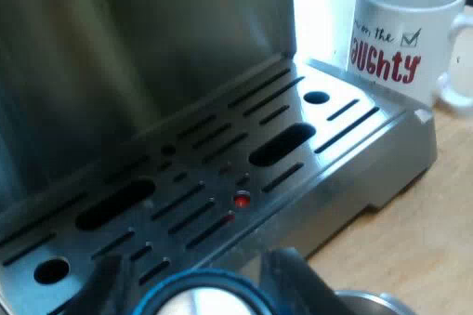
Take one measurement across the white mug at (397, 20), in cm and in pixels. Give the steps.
True span ≈ 8.2 cm
Edges: (355, 1), (453, 46)
Span in pixels = sqrt((453 - 355)^2 + (46 - 1)^2) = 108 px
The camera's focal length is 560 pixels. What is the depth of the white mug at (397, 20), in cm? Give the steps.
Distance from the camera = focal length * true span / span in pixels = 560 * 8.2 / 108 = 42.5 cm
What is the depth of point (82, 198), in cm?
34.4
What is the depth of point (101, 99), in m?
0.349
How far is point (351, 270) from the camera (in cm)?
35.5
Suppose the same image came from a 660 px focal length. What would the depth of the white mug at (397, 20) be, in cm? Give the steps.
Distance from the camera = focal length * true span / span in pixels = 660 * 8.2 / 108 = 50.1 cm
